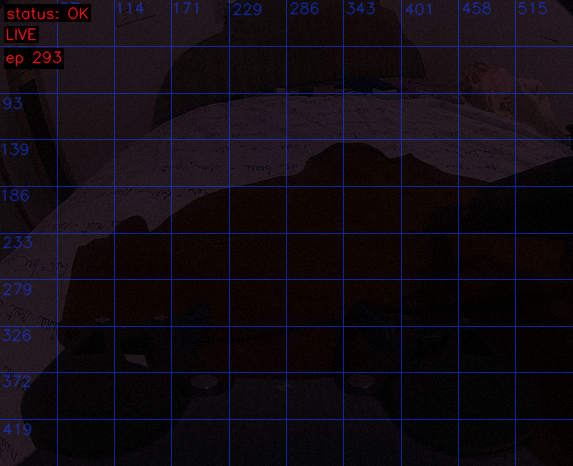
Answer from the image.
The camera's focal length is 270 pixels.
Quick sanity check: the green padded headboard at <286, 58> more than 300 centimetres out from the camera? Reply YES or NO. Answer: NO
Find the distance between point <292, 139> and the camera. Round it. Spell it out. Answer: Forty-two centimetres
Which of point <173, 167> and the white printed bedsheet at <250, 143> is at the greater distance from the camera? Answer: The white printed bedsheet at <250, 143>
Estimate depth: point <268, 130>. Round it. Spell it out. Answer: Forty-seven centimetres
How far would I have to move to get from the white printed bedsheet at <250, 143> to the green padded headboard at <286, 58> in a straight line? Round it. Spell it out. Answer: One hundred three centimetres
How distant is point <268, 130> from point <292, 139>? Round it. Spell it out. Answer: Seven centimetres
